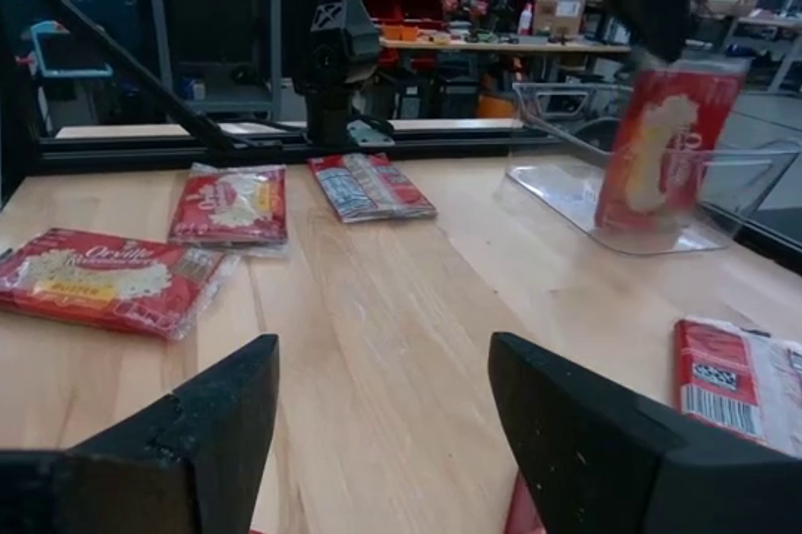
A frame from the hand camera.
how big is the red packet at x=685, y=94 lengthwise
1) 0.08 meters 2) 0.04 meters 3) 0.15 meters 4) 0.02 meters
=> 3) 0.15 meters
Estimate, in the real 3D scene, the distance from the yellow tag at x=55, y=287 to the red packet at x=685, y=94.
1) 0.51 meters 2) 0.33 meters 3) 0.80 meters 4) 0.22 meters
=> 1) 0.51 meters
